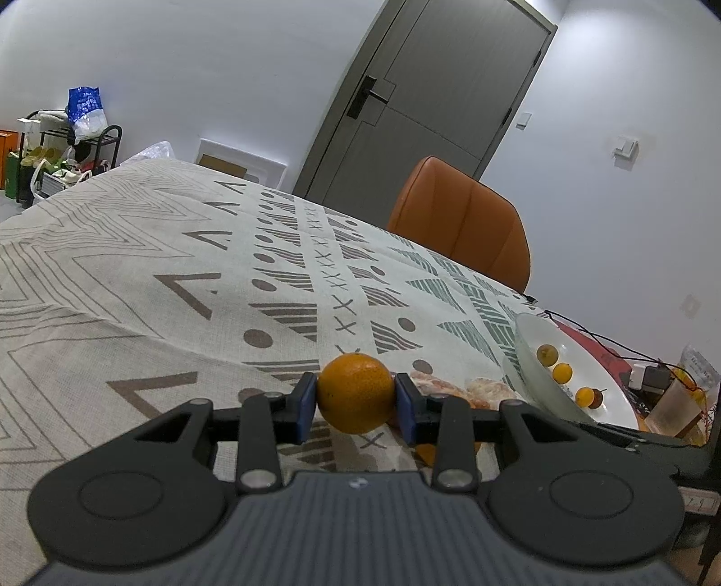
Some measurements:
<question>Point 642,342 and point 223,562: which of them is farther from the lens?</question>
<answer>point 642,342</answer>
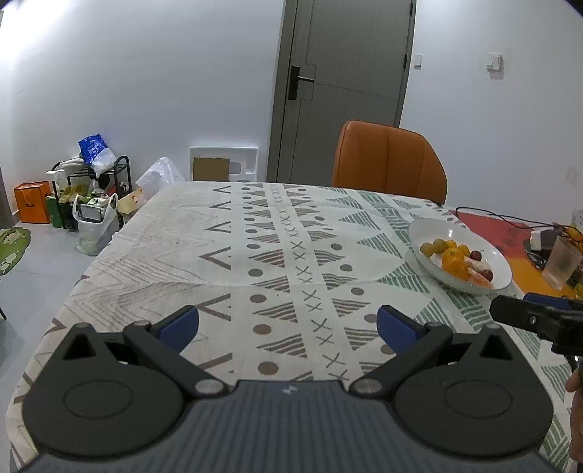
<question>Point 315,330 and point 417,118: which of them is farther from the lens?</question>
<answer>point 417,118</answer>
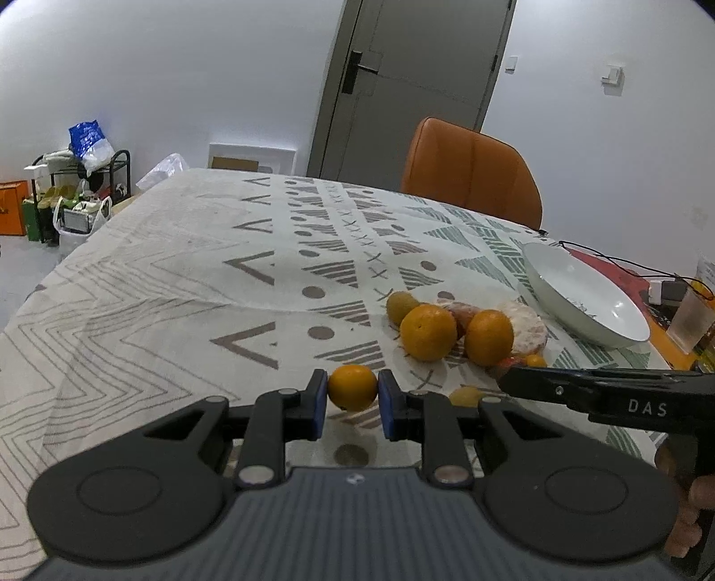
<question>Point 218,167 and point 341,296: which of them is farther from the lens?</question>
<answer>point 218,167</answer>
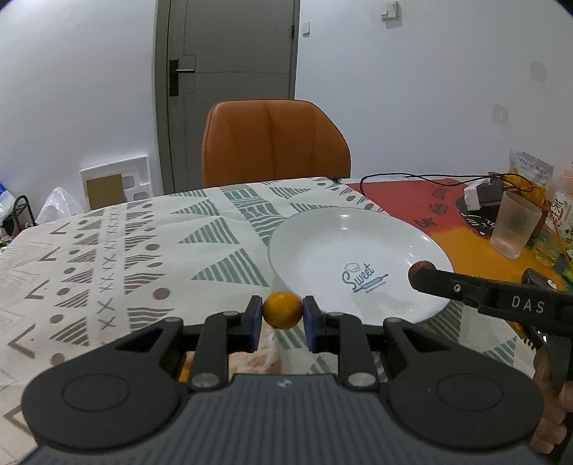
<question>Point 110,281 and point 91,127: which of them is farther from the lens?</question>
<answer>point 91,127</answer>
